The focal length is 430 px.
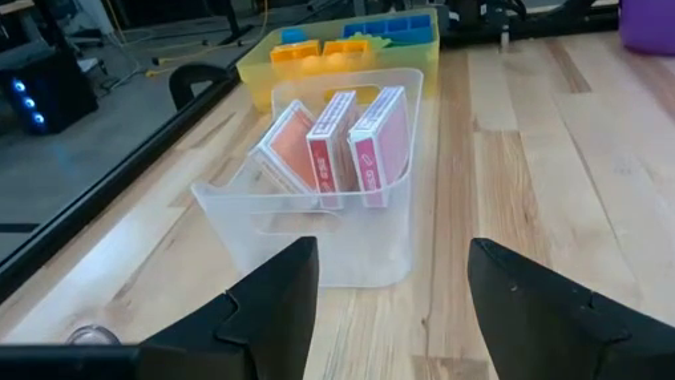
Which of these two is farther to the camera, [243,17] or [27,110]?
[243,17]

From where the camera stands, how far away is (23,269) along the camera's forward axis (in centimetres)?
36.4

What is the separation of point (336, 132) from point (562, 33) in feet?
1.594

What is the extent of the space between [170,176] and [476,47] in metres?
0.479

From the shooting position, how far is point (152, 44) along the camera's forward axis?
5.161 metres

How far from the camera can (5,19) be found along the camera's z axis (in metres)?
3.344

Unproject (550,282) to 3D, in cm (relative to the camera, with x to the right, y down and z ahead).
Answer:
(3.9, 1.7, 7.6)

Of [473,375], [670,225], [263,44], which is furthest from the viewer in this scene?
[263,44]

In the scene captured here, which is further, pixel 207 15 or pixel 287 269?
pixel 207 15

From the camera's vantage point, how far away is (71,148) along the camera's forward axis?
9.961 feet

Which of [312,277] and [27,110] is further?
[27,110]

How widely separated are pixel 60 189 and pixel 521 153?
276.6cm

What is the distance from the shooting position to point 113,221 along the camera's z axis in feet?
1.371

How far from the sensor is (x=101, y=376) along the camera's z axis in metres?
0.036

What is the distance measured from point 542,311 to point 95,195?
1.493 feet

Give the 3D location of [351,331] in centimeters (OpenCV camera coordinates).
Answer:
(0.9, 8.5, 25.9)

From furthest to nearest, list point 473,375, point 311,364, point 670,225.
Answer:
point 670,225 > point 311,364 > point 473,375

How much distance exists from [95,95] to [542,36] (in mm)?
3900

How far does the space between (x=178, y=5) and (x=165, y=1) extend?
160mm

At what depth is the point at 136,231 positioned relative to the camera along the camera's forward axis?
395mm

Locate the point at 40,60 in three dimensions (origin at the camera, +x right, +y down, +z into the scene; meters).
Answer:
(-2.164, -0.946, 3.206)

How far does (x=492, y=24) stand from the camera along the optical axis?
2.114ft

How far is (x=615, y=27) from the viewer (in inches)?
23.62
